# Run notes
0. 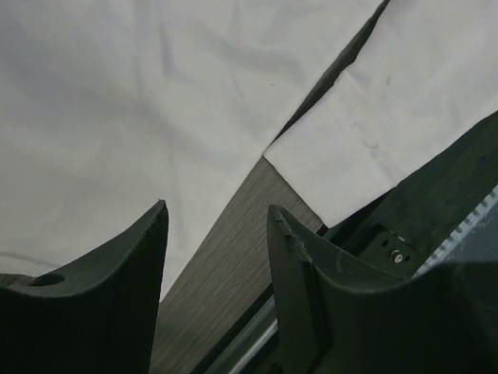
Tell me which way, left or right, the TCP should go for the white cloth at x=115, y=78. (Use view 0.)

left

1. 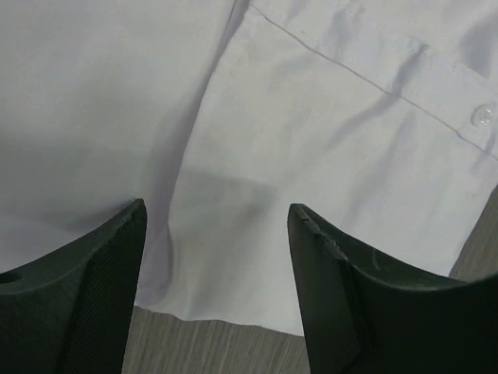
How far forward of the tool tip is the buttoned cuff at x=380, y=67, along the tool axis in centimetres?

approximately 5.9 centimetres

